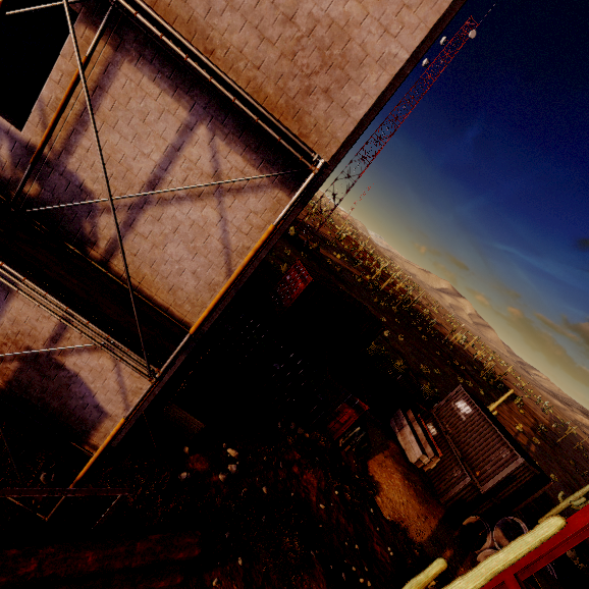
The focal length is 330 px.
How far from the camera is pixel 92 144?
232 inches

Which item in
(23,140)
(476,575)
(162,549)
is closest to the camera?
(23,140)

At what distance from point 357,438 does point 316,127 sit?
540 inches

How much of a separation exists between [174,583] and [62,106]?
9094 millimetres

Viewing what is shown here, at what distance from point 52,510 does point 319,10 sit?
1025 centimetres

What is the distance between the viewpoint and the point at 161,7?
5.27m

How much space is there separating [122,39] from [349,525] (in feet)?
48.8

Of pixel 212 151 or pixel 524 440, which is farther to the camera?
pixel 524 440

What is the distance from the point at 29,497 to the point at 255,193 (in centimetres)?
684

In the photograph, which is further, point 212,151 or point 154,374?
point 212,151

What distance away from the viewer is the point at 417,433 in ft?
66.4

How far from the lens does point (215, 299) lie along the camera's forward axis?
15.5 ft

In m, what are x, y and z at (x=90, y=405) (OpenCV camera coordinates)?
(-4.62, 2.50, 7.40)

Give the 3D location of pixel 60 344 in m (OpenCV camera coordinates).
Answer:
(-4.99, 1.08, 7.02)

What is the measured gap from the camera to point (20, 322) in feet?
22.7

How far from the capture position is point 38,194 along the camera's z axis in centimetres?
617

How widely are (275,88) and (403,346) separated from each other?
63.7 metres

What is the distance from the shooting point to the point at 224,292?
4.68m

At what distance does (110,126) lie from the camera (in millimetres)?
5791

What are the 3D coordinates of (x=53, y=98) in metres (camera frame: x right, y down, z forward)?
(-4.15, -3.37, 5.71)

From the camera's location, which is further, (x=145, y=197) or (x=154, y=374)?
(x=145, y=197)

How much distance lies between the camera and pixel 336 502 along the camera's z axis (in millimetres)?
12192

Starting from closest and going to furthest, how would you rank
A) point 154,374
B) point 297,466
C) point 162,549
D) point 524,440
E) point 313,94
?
point 154,374, point 313,94, point 162,549, point 297,466, point 524,440
